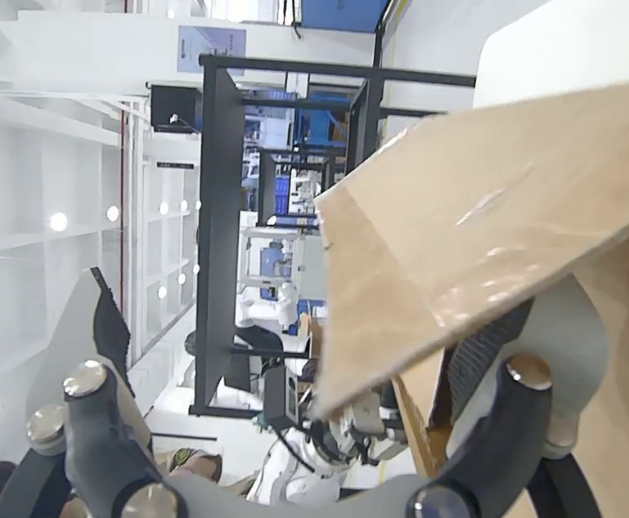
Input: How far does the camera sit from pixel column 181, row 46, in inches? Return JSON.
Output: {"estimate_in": 116.0}
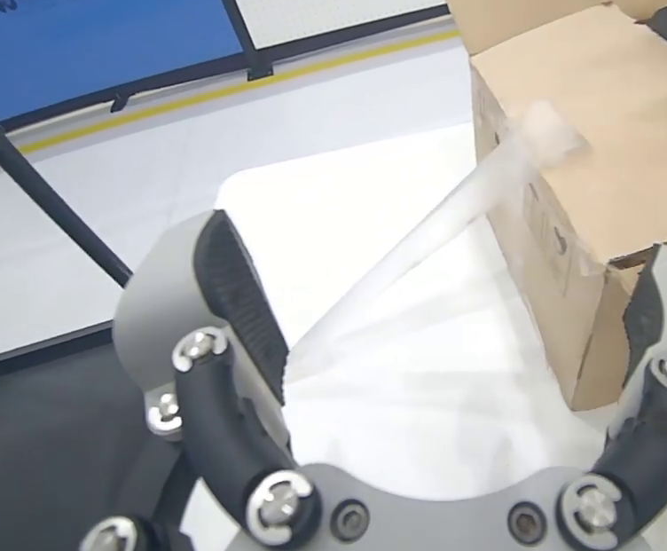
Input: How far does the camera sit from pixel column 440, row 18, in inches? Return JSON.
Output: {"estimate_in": 81.8}
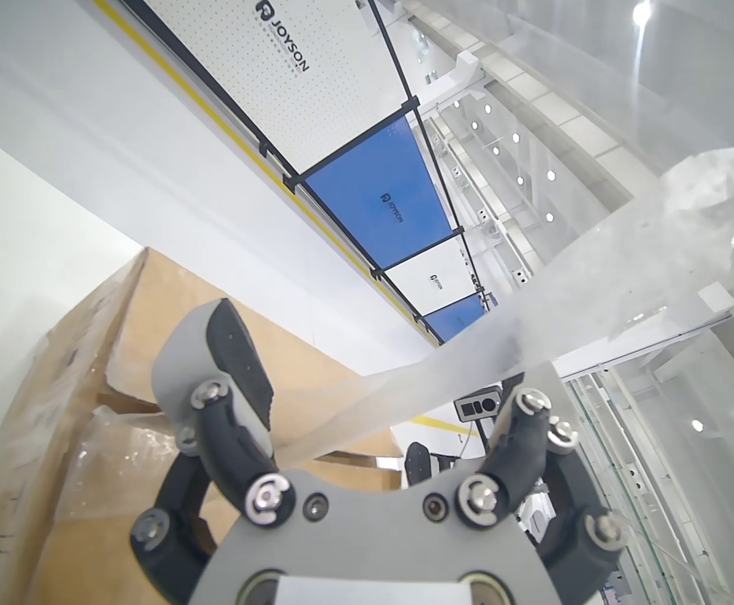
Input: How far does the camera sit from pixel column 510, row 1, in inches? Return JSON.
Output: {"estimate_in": 185.0}
